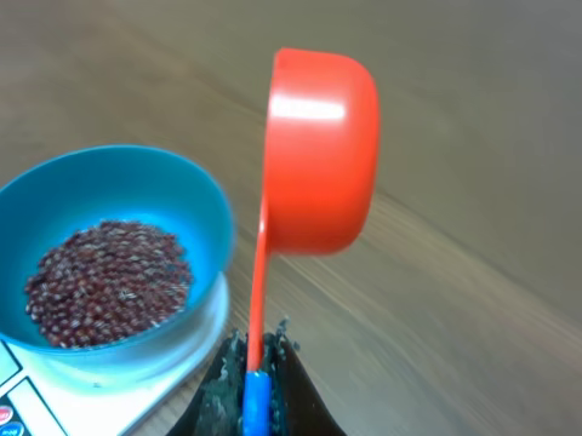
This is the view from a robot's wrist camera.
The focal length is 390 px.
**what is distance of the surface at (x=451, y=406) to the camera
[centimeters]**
Somewhere near 31.1 cm.

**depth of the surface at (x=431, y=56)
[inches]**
Maybe 13.8 in.

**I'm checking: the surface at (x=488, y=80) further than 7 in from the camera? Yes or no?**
Yes

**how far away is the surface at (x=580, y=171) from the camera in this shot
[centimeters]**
Roughly 31.8 cm.

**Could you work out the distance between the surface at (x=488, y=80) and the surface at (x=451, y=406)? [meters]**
Looks like 0.262 m.

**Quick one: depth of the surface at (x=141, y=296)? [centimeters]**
I'd estimate 28.1 cm.

